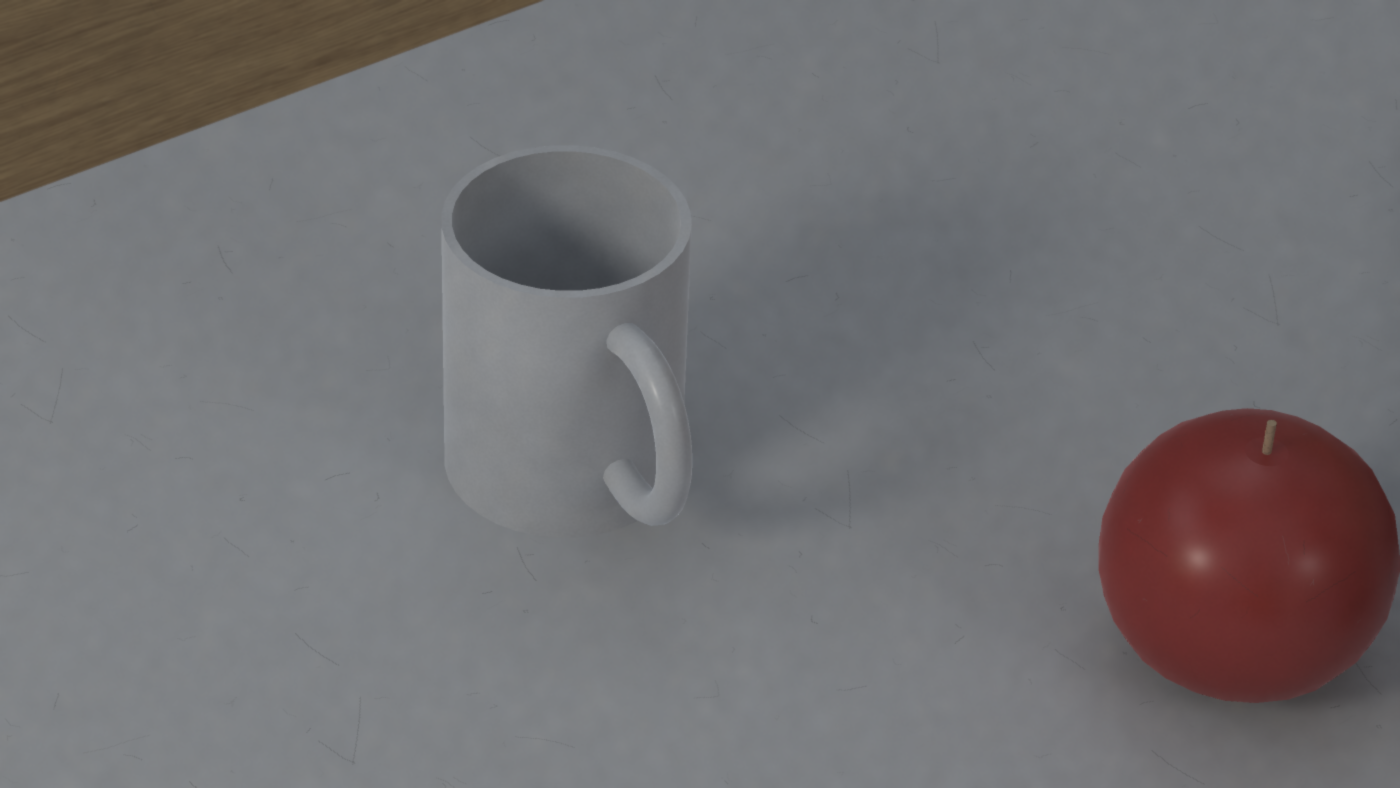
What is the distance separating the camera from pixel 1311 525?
0.97 metres

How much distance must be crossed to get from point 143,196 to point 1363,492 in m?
0.41

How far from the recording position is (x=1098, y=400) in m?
1.12

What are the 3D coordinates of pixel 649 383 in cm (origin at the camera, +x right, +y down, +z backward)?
(-1.4, -0.3, -100.1)

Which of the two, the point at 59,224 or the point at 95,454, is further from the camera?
the point at 59,224

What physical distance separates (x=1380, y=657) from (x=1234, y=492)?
0.298ft

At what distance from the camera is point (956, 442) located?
1099 mm

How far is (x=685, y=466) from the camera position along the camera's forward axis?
3.303 ft

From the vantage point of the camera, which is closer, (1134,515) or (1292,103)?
(1134,515)

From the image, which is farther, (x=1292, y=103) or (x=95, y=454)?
(x=1292, y=103)

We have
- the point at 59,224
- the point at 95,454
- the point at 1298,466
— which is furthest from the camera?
the point at 59,224

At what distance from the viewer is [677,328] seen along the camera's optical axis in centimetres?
103.8

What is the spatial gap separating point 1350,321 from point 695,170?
0.22 m

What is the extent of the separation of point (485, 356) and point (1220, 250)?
27.3 cm

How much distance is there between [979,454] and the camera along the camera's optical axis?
1.09m

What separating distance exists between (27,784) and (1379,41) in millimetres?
553

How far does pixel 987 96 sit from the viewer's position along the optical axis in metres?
1.24

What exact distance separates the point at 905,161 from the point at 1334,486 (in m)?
0.27

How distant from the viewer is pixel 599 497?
1053 millimetres

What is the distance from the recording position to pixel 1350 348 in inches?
44.88

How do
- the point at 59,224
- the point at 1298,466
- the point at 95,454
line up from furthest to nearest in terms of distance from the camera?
the point at 59,224
the point at 95,454
the point at 1298,466

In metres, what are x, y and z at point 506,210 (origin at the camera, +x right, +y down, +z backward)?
(-0.056, -0.053, -1.062)

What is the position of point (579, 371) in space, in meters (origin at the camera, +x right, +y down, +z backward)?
(-0.033, -0.006, -1.021)
